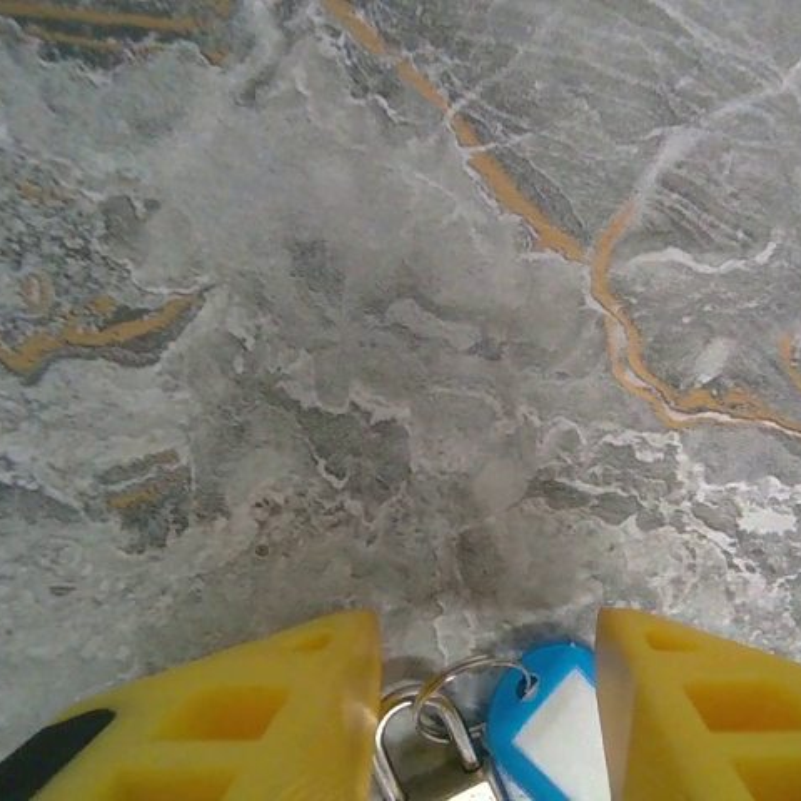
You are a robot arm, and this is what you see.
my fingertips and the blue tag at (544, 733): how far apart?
Estimated at 2.0cm.
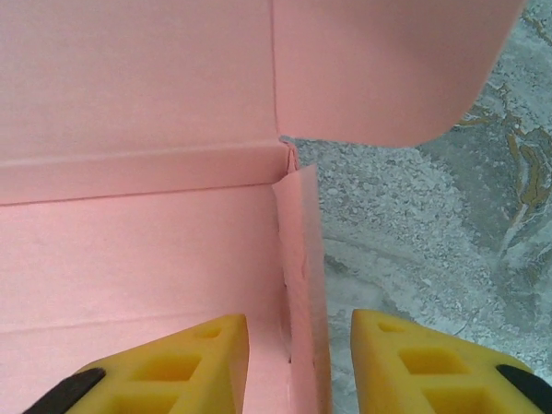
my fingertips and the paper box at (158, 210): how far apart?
Estimated at 6.4cm.
